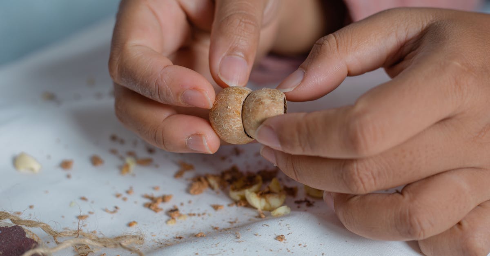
I need to know which is nearer the camera, the point at [446, 85] or the point at [241, 34]. Return JSON.
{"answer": "point at [446, 85]"}
Check whether the distance from the camera to the nut shell half at [230, 115] is below 40 centimeters. Return JSON.
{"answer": true}
Find the real distance, not the image one, between the nut shell half at [230, 115] and the point at [241, 34]. (in centimetres) No need to be exact. Return JSON.
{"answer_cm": 3}
What's the distance between the split macadamia shell at [244, 112] and the point at [375, 56] (centimetres)? No need to be exact. Return JSON.
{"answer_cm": 5}
